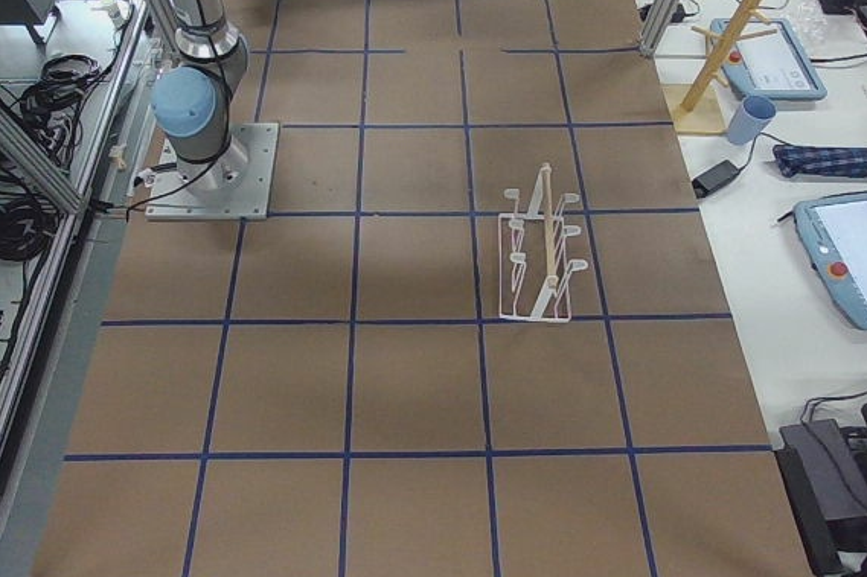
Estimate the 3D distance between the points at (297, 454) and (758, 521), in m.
0.747
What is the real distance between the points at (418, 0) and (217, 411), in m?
1.149
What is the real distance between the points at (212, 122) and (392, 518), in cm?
76.6
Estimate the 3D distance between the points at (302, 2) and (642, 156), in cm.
96.2
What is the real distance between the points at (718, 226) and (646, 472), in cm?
60.3
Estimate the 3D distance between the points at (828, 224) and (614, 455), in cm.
73.4
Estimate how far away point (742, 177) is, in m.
1.311
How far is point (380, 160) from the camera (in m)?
1.251
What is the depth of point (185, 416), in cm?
97.8
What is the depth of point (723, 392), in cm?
99.1
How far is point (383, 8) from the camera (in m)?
1.504
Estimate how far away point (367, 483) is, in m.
0.924
